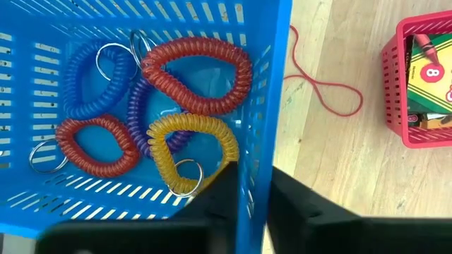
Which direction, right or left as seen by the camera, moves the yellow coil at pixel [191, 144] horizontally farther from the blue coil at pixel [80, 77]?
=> right
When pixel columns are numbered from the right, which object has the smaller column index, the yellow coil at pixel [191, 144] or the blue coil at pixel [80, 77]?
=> the yellow coil
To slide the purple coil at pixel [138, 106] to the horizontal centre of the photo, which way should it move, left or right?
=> right
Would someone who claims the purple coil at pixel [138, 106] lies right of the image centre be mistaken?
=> yes
